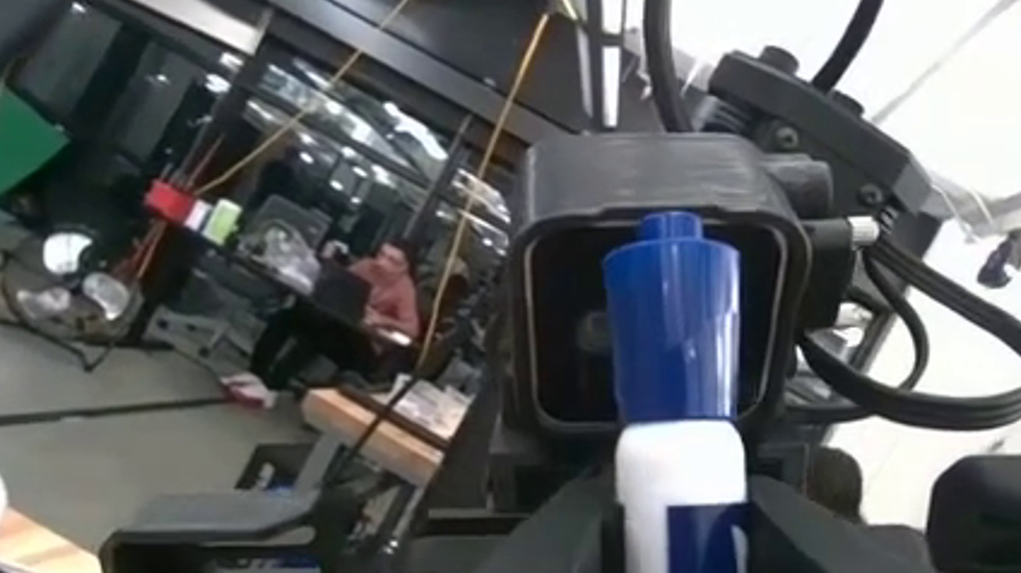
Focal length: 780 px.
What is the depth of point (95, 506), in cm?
259.9
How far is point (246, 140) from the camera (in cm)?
425.1
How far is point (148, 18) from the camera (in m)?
4.194
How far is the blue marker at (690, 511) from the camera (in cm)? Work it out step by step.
Actual span: about 1.5 cm
Opposite edges: (625, 514), (743, 509)
Span in the image = sqrt((743 - 625)^2 + (514 - 509)^2) = 118 px
Depth = focal length * actual span / span in the image = 780 * 1.5 / 118 = 9.9 cm
